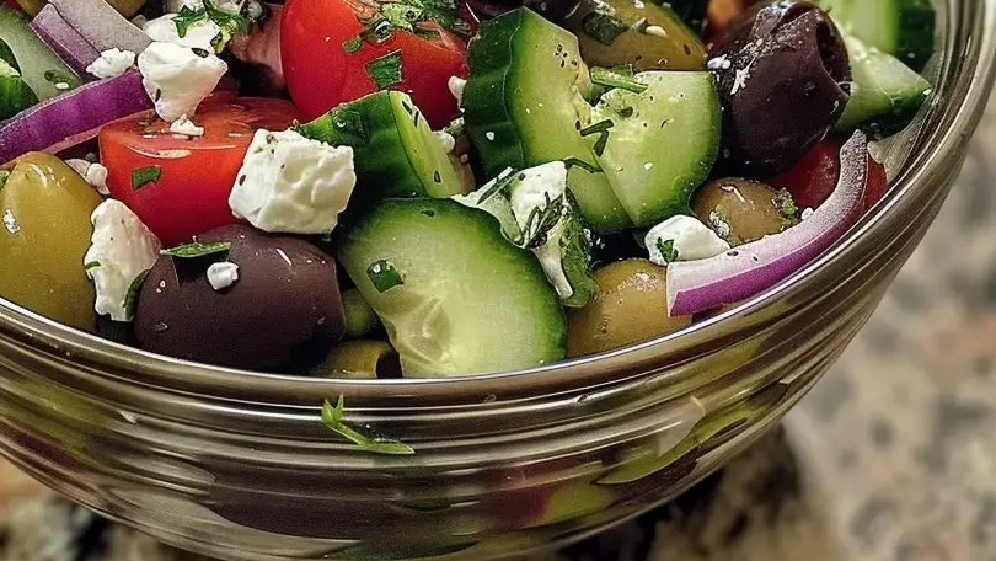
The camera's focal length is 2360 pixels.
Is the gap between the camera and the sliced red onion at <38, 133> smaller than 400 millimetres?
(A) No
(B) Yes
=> B
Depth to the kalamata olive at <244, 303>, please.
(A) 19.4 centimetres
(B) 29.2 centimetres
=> B
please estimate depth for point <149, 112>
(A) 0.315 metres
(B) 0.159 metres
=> A
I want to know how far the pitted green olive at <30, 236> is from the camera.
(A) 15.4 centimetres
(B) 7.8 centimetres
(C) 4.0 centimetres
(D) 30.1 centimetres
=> D
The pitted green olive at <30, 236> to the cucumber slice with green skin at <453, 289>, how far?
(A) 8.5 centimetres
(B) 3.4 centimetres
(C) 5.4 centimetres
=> C
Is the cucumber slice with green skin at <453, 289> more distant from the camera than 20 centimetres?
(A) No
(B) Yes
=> B
